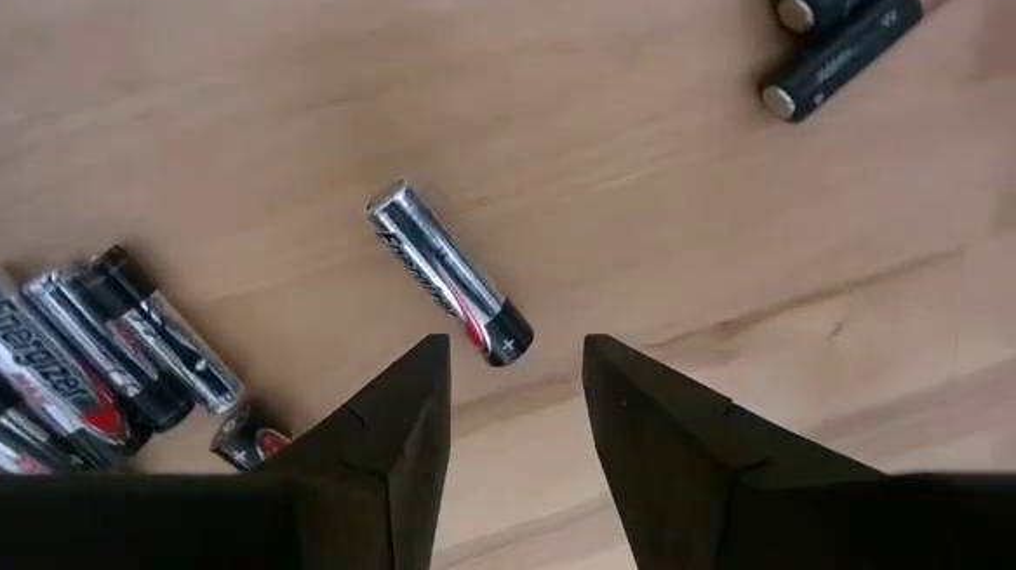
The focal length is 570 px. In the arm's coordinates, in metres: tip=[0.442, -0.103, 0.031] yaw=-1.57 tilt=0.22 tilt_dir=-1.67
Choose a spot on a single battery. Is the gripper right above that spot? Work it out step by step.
Single battery: pixel (446, 275)
Where the gripper would land: (490, 315)
Offset right in the image ≈ -0.009 m
Offset up in the image ≈ 0.010 m
Image right, in the arm's axes = (cos(yaw), sin(yaw)) = (cos(-1.57), sin(-1.57)) = (0.001, -1.000)
Image up, in the arm's axes = (-sin(yaw), cos(yaw)) = (1.000, 0.001)
Move = offset right × image right + offset up × image up = -0.009 × (0.001, -1.000) + 0.010 × (1.000, 0.001) = (0.010, 0.009) m
New position = tip + move = (0.442, -0.103) + (0.010, 0.009) = (0.452, -0.094) m
Distance to move = √(0.010² + 0.009²) = 0.013 m
Lined up (within 0.02 m)? 0.013 < 0.02, so yes
